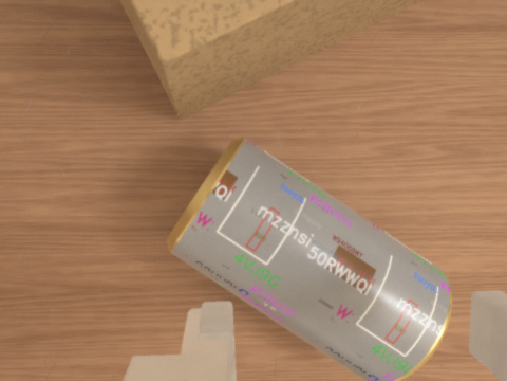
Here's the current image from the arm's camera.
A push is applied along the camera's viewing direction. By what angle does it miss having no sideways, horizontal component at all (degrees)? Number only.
7

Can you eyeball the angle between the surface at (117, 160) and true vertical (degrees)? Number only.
90

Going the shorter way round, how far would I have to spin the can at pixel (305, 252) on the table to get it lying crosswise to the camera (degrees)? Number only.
34

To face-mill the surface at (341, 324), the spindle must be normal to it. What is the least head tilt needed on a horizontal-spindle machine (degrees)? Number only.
64

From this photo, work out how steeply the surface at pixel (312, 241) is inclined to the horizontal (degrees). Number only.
14

